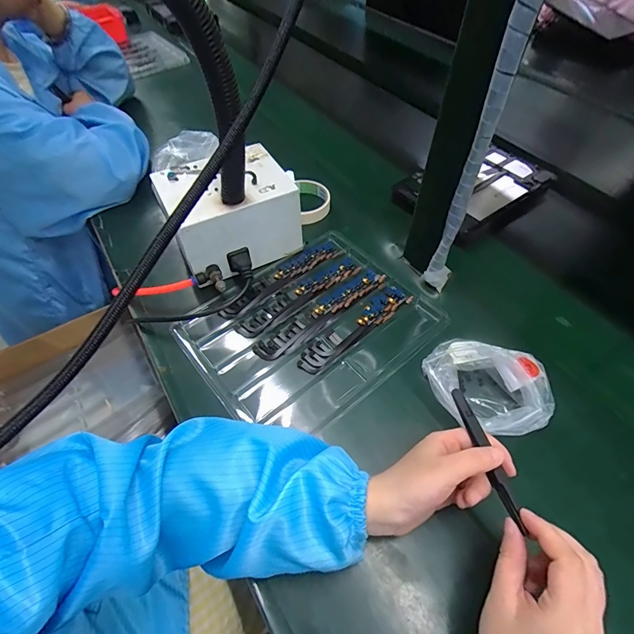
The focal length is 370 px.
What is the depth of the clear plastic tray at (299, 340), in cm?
46.7
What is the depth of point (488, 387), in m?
0.362
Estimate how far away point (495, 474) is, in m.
0.297
